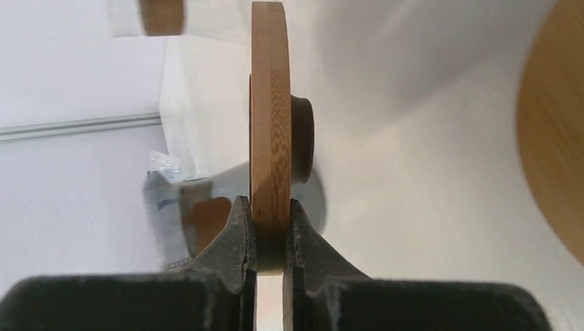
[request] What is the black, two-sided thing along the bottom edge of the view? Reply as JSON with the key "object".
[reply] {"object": "gripper"}
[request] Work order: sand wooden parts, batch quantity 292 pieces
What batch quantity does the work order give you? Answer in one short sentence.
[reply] The batch quantity is 292 pieces.
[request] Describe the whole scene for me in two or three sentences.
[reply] Your black gripper is at the bottom, with a thin brown wooden-looking piece standing upright between its fingers and a dark rounded part beside it. Below is a pale surface, with a tan curved-edged piece at the right. On the left are a blurry greyish item with a brown patch and another brown shape near the top.
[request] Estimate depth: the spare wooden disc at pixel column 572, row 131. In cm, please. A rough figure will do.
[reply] The camera is 11 cm from the spare wooden disc at pixel column 572, row 131.
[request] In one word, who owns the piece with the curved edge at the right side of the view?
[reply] Unknown
